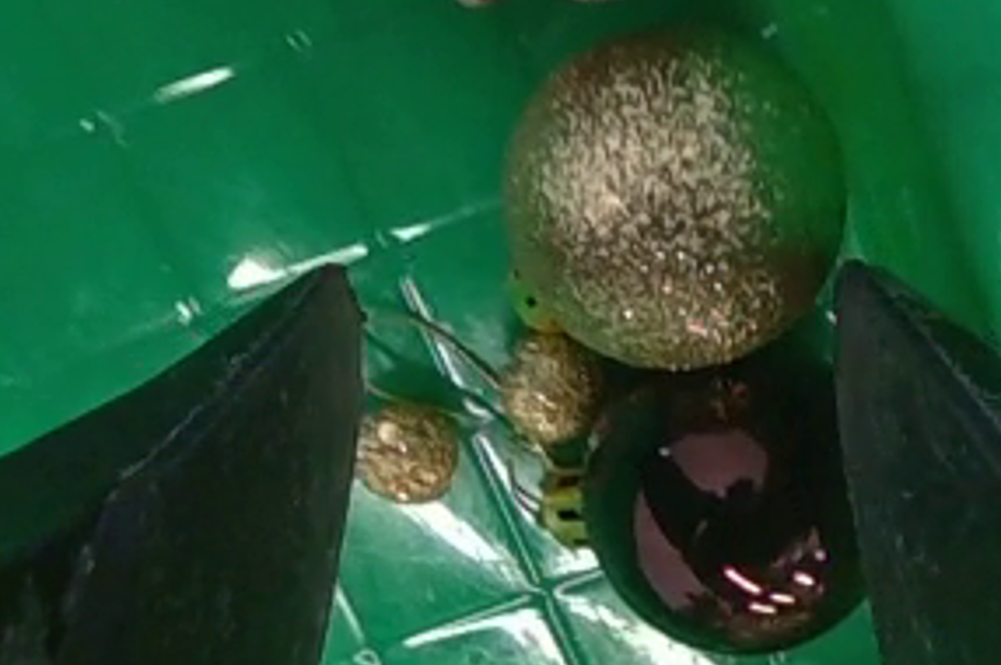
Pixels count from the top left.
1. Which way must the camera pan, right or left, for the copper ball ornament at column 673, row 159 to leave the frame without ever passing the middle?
left
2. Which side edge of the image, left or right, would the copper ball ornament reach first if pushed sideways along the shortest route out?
right
